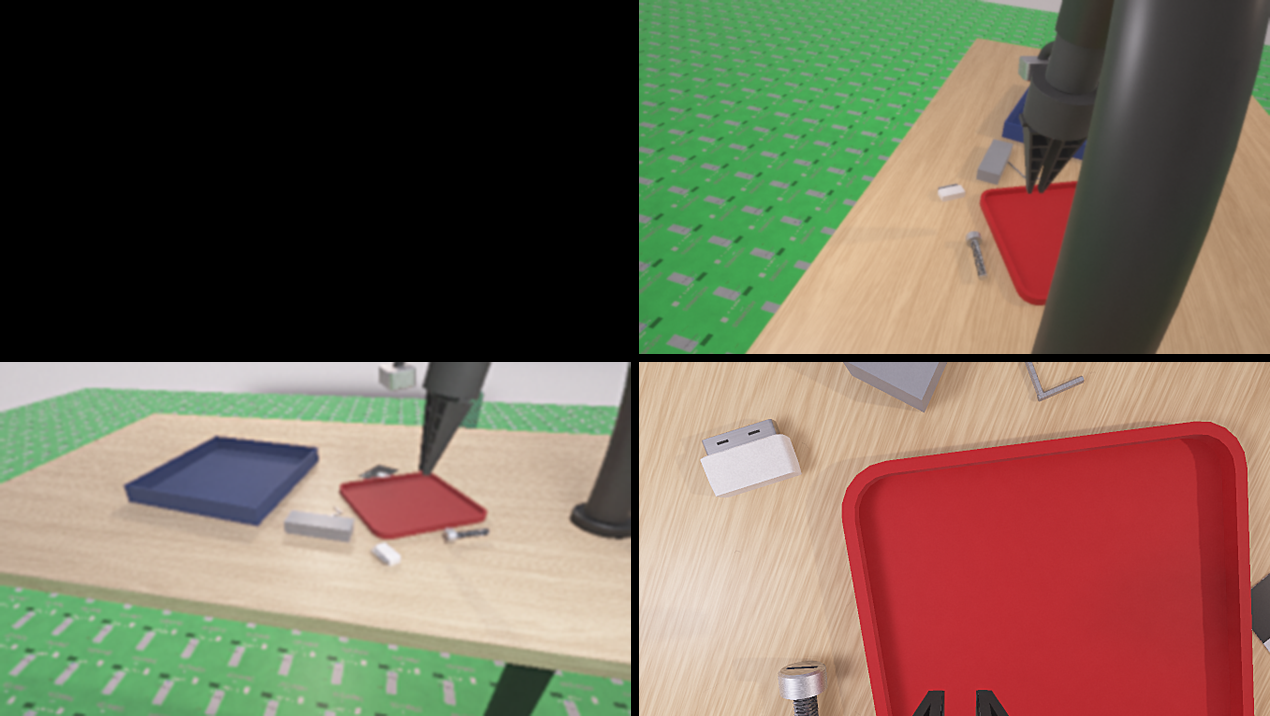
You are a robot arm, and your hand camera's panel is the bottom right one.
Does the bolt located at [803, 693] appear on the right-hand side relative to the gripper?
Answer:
nope
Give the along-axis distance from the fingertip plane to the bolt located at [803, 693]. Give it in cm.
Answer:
5.7
